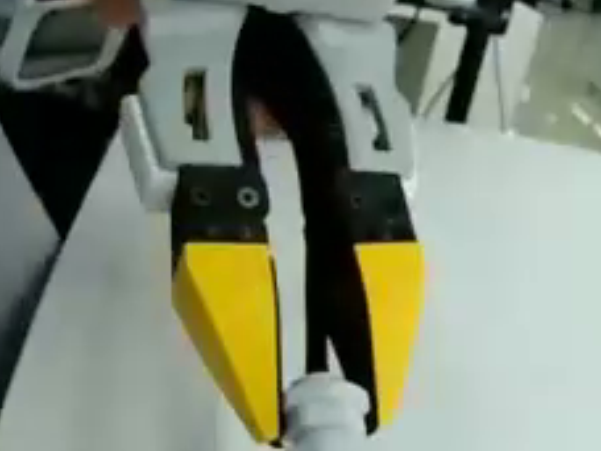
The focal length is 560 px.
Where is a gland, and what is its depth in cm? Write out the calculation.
Position in the image: (325, 431)
Opposite edges: (283, 443), (367, 443)
Size in the image = 367 - 283 = 84 px
Physical size ≈ 1.9 cm
Depth = focal length * physical size / size in the image = 560 * 1.9 / 84 = 12.7 cm
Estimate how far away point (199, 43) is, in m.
0.153
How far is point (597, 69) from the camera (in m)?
4.066
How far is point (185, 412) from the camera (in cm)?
25.1
